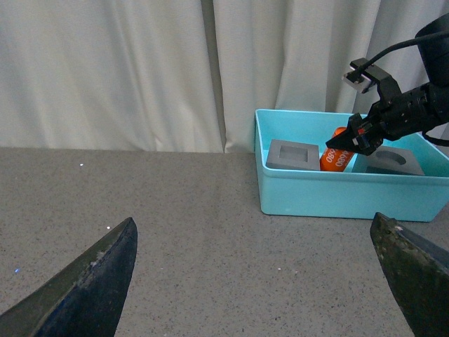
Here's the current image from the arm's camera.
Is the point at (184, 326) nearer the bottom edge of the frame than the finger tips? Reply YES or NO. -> YES.
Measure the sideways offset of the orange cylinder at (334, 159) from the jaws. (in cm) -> Approximately 18.3 centimetres to the right.
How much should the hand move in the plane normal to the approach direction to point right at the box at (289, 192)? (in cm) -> The gripper should go 9.5 centimetres to the right and 18.6 centimetres down.
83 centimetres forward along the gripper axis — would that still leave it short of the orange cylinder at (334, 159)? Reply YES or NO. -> NO
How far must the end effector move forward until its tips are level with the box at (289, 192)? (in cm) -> Approx. 29.6 centimetres.
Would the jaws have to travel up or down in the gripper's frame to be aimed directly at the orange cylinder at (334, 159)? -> Move the gripper down.
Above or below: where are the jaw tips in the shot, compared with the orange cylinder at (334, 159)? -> In the shot, the jaw tips are below the orange cylinder at (334, 159).
